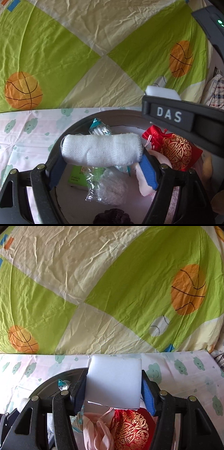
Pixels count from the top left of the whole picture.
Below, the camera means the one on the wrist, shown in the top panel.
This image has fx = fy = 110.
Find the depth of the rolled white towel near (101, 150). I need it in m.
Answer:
0.089 meters
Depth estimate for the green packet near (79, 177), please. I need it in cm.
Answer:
12.7 centimeters
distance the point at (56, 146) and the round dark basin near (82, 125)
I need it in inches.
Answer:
2.8 inches
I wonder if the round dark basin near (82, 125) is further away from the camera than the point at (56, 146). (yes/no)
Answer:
Yes
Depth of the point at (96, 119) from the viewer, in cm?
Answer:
18.1 centimeters
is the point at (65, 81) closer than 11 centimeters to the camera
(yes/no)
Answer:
No
